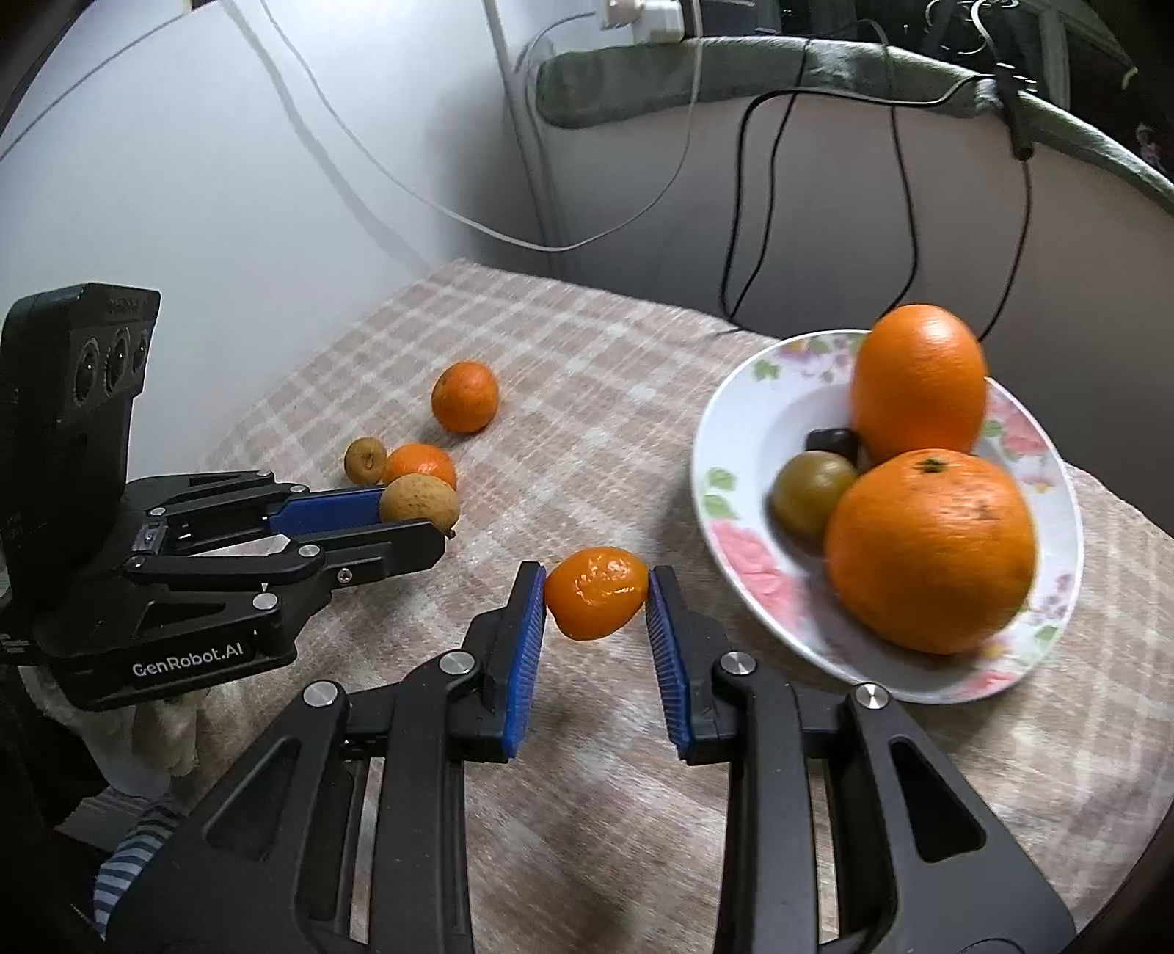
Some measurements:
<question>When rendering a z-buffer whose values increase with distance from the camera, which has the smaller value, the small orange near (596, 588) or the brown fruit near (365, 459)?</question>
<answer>the small orange</answer>
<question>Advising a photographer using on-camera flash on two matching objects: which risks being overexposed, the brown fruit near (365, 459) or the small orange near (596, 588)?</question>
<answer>the small orange</answer>
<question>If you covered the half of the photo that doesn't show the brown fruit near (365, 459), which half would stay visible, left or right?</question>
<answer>left</answer>
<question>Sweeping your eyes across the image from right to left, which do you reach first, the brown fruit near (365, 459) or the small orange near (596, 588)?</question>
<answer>the small orange</answer>
